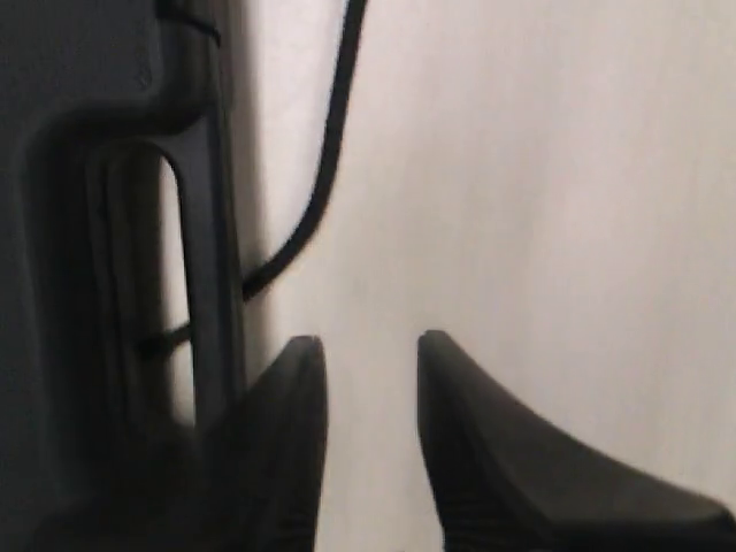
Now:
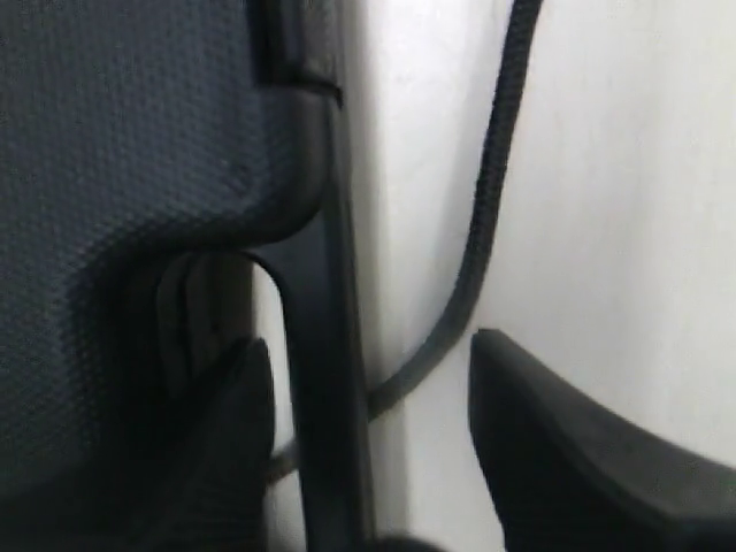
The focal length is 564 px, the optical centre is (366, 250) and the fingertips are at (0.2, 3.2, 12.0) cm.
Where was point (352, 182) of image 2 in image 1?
[233, 115]
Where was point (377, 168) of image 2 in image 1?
[256, 108]
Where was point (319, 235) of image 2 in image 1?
[203, 139]
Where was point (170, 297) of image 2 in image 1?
[96, 177]
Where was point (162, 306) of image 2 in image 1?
[90, 181]
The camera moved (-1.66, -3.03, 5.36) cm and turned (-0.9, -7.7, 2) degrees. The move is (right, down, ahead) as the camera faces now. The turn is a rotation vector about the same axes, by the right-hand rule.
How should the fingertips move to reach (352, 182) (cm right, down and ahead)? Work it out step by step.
Match in image 1: (233, 115)
Lens distortion: small
With the camera's turn undone = (233, 115) rotated by (0.9, 7.7, -2) degrees = (306, 112)
Shift in y = 112 - 182 = -70 px
Pixels from centre = 112 - 250 = -138 px
Depth = (focal length · move down - pixels from centre · move ahead) / shift = (564 · (-3.03) - (-138) · 5.36) / (-70) = (-1708.92 - (-739.68)) / (-70) = -969.24 / (-70) = 13.8 cm
Right of the camera = (x - centre x) · depth / focal length = (352 - 366) · 13.8 / 564 = -0.3 cm
Down from the camera = (y - centre y) · depth / focal length = (182 - 250) · 13.8 / 564 = -1.7 cm
Offset = (right, down, depth) - fingertips = (-0.3, -1.7, 13.8) - (0.2, 3.2, 12.0) = (-0.5, -4.9, 1.8) cm
Would closing now pinch that exact spot? no
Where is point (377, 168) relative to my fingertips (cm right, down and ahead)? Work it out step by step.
Match in image 1: (256, 108)
Lens distortion: small
With the camera's turn undone = (256, 108) rotated by (0.9, 7.7, -2) degrees = (328, 104)
Shift in y = 104 - 168 = -64 px
Pixels from centre = 104 - 250 = -146 px
Depth = (focal length · move down - pixels from centre · move ahead) / shift = (564 · (-3.03) - (-146) · 5.36) / (-64) = (-1708.92 - (-782.56)) / (-64) = -926.36 / (-64) = 14.5 cm
Right of the camera = (x - centre x) · depth / focal length = (377 - 366) · 14.5 / 564 = 0.3 cm
Down from the camera = (y - centre y) · depth / focal length = (168 - 250) · 14.5 / 564 = -2.1 cm
Offset = (right, down, depth) - fingertips = (0.3, -2.1, 14.5) - (0.2, 3.2, 12.0) = (0.1, -5.3, 2.5) cm
Would closing now pinch that exact spot? no
